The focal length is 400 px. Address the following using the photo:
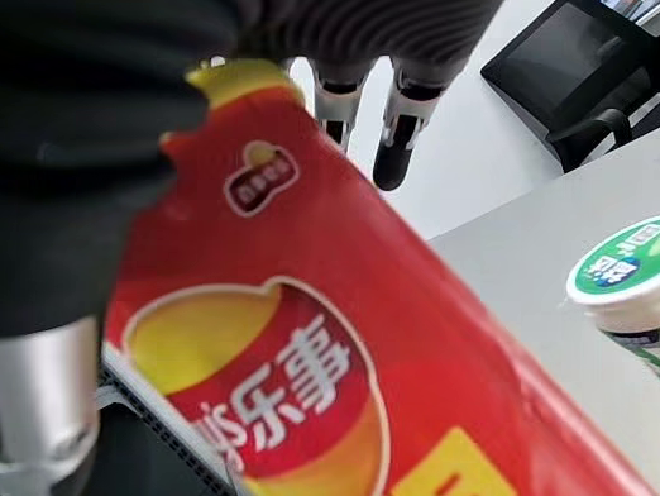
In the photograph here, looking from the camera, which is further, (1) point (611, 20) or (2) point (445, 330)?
(1) point (611, 20)

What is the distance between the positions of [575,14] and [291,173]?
1633mm

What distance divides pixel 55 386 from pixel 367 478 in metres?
0.06

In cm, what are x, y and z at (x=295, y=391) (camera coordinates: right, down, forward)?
(-0.6, 2.7, 7.3)

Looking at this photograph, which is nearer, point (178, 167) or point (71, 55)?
point (71, 55)

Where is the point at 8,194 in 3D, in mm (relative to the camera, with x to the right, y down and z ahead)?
(-37, -6, 43)

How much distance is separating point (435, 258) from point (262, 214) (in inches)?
1.38

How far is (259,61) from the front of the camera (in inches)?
3.15

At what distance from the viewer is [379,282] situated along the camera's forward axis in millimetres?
75

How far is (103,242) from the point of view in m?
0.05

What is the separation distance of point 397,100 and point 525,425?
0.11 m

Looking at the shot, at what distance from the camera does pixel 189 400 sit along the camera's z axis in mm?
72

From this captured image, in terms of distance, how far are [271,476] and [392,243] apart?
0.165ft

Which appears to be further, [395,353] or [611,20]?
[611,20]

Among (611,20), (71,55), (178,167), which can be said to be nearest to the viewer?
(71,55)

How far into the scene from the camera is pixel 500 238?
0.54m

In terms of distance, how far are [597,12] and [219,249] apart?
5.365 ft

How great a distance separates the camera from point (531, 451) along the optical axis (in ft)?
0.24

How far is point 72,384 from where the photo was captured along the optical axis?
5.9 cm

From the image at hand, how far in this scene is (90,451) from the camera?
0.226ft

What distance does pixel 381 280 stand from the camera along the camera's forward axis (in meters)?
0.07

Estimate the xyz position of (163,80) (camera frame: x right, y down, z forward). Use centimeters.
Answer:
(-2.1, -2.2, 5.1)

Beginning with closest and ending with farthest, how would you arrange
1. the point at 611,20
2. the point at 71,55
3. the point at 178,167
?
the point at 71,55
the point at 178,167
the point at 611,20
